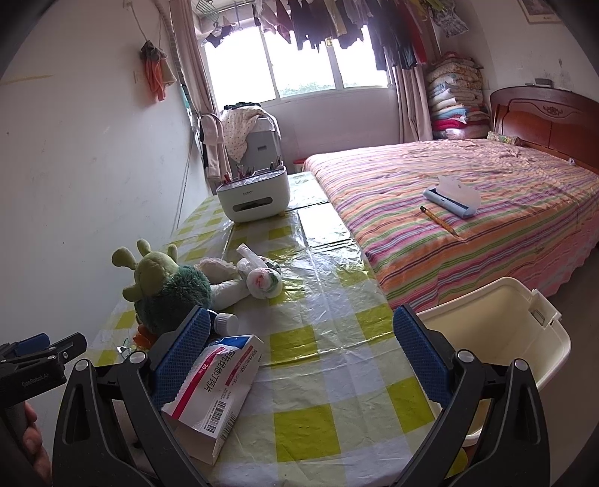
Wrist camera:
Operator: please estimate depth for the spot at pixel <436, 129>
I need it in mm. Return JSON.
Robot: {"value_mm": 2156}
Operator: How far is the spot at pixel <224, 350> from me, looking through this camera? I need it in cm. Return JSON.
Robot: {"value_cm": 21.9}
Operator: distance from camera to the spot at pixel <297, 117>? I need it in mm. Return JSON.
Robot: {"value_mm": 2444}
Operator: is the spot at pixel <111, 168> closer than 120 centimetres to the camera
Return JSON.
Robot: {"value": true}
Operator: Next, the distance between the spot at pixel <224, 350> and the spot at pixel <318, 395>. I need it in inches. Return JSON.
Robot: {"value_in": 4.3}
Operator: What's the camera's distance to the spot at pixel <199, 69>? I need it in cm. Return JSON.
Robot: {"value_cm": 131.1}
